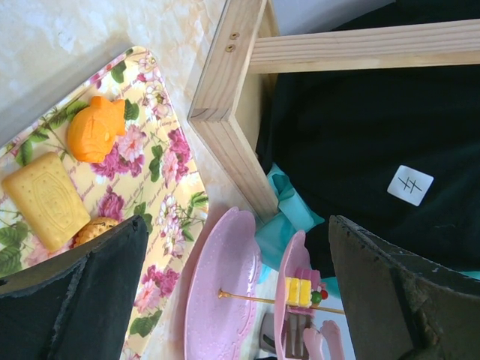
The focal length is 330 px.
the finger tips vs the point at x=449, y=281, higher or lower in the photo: higher
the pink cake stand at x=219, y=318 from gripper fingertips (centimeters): 38
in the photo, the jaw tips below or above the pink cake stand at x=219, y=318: above
